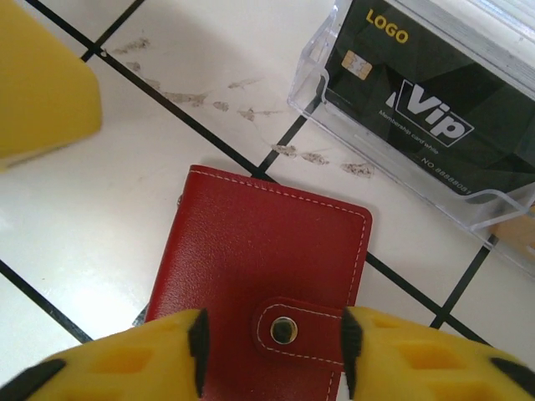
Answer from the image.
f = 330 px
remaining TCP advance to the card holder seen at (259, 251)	4 cm
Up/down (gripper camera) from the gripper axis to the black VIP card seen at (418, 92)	up
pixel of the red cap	red cap not visible
